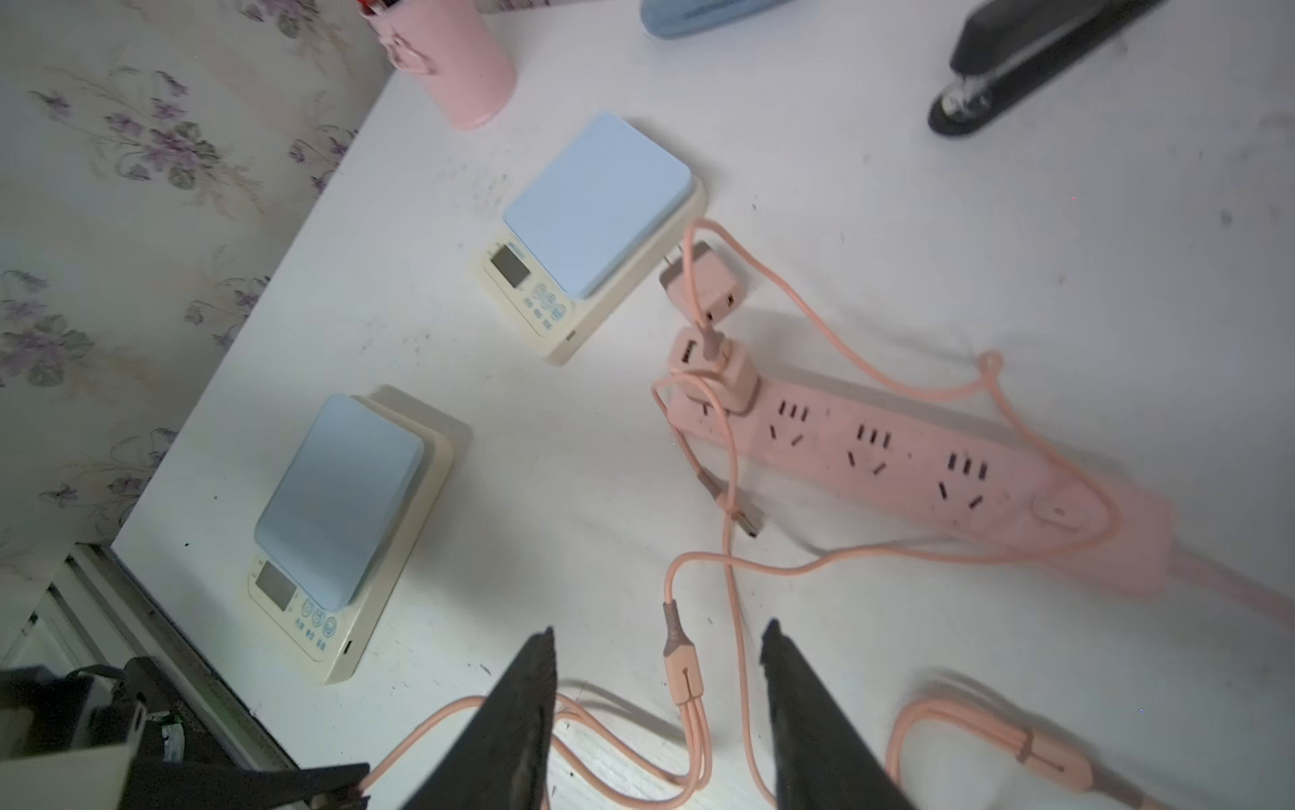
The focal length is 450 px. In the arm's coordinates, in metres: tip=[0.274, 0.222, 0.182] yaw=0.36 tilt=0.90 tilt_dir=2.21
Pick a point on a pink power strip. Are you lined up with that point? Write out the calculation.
Pink power strip: pixel (982, 491)
Where the gripper would land, going straight down: (762, 626)
Offset right in the image: about 0.112 m
Offset up in the image: about 0.058 m
Image right, in the arm's axes = (cos(yaw), sin(yaw)) = (cos(0.36), sin(0.36)) = (0.936, 0.352)
Image up, in the arm's axes = (-sin(yaw), cos(yaw)) = (-0.352, 0.936)
Move = offset right * image right + offset up * image up = 0.112 * (0.936, 0.352) + 0.058 * (-0.352, 0.936) = (0.084, 0.094) m
Goal = tip + move = (0.274, 0.222) + (0.084, 0.094) = (0.358, 0.316) m
Distance to move = sqrt(0.084^2 + 0.094^2) = 0.126 m
Lined up (within 0.02 m)? 0.126 >= 0.02, so no
